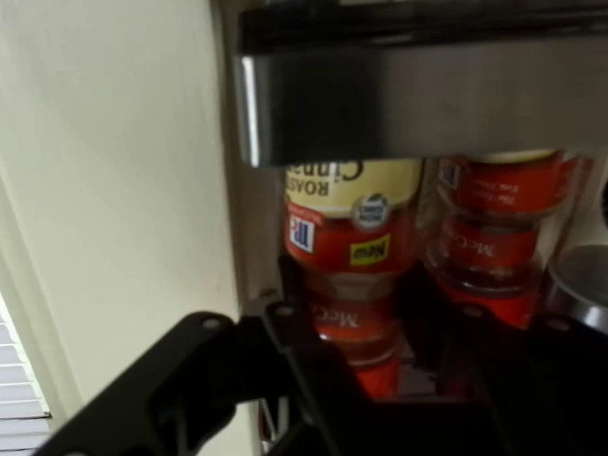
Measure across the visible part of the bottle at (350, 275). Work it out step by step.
Physical size ≈ 3.4 cm
Edge pixels: (287, 273), (397, 278)
Apparent size = sqrt((397 - 287)^2 + (278 - 273)^2) = 110 px
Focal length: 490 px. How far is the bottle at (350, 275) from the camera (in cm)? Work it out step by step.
Distance = focal length * physical size / apparent size = 490 * 3.4 / 110 = 15.1 cm
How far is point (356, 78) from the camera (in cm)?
10.5
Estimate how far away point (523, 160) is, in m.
0.147
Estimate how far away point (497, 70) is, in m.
0.104
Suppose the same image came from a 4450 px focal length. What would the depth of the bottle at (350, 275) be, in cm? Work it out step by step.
Distance = focal length * physical size / apparent size = 4450 * 3.4 / 110 = 137.5 cm
